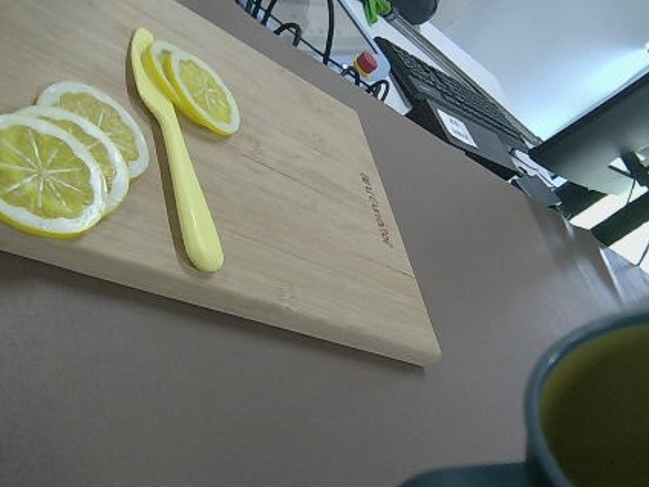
Prompt: Which one is more in the foreground, the spot at pixel [485, 365] or the spot at pixel [46, 365]? Answer in a sentence.
Response: The nearer one is the spot at pixel [46, 365].

Prompt: Estimate the distance from the camera to the spot at pixel [606, 369]. Answer in centimeters. Tell me briefly.
Response: About 14.8cm from the camera.

Prompt: How far is the spot at pixel [452, 222] from where the picture was taken? Answer in centimeters. Answer in a sentence.
Response: The spot at pixel [452, 222] sits about 67.3cm away.

